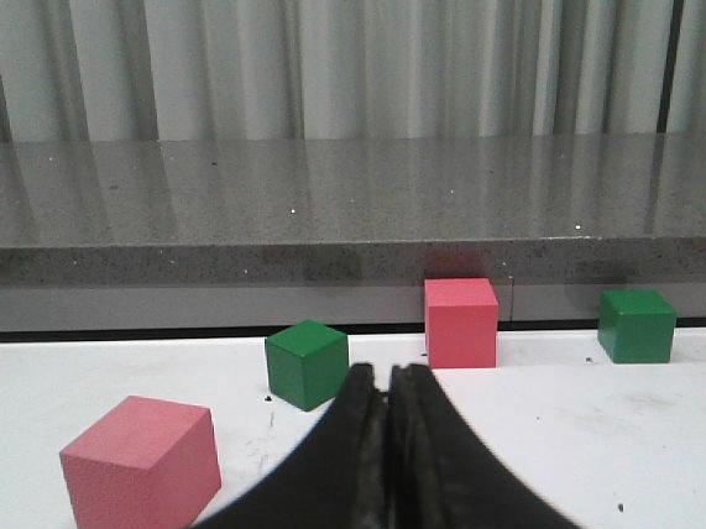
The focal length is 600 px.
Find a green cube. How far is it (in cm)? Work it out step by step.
Pixel: (309, 352)
Edges: (303, 322), (313, 408)
Apparent size = √((313 - 303)² + (408 - 322)²) = 87 px
Physical size ≈ 7.1 cm
Distance = focal length × physical size / apparent size = 600 × 7.1 / 87 = 49.0 cm
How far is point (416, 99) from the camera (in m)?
1.126
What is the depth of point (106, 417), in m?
0.370
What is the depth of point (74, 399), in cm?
49.8
